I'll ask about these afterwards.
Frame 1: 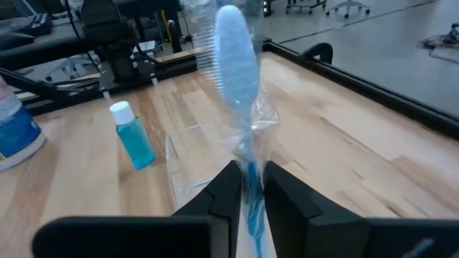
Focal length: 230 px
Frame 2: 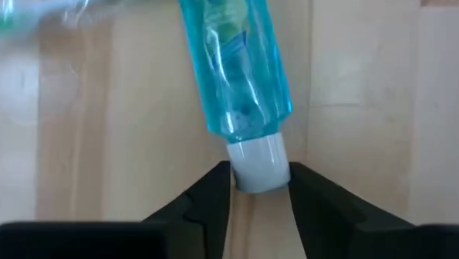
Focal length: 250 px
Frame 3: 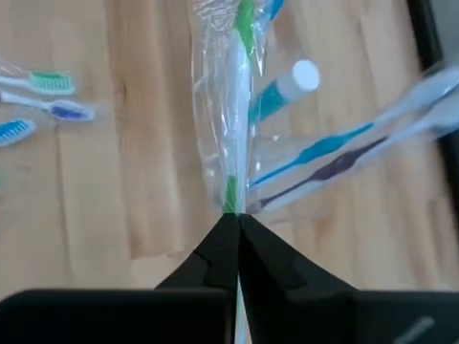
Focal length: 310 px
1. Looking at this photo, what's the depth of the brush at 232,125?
4.4 inches
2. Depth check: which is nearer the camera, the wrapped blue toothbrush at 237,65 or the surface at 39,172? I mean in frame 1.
The wrapped blue toothbrush at 237,65
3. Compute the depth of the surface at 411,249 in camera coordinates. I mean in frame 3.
14.6 inches
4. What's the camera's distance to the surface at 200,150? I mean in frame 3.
10.9 inches
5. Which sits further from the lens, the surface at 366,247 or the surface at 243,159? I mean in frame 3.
The surface at 366,247
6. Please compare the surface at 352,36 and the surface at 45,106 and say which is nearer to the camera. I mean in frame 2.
The surface at 352,36
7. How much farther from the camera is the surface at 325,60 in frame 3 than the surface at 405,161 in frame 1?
3.4 inches
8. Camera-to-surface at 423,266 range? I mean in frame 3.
14.7 inches
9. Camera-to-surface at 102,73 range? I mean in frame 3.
9.9 inches
